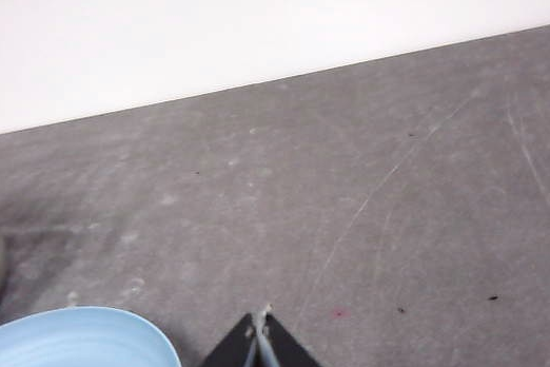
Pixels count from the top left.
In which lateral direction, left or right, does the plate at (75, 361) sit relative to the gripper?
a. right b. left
b

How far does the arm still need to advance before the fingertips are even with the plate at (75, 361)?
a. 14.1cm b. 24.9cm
a

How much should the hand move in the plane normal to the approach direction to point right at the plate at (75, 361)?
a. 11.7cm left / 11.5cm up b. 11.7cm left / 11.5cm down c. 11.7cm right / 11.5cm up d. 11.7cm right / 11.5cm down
b

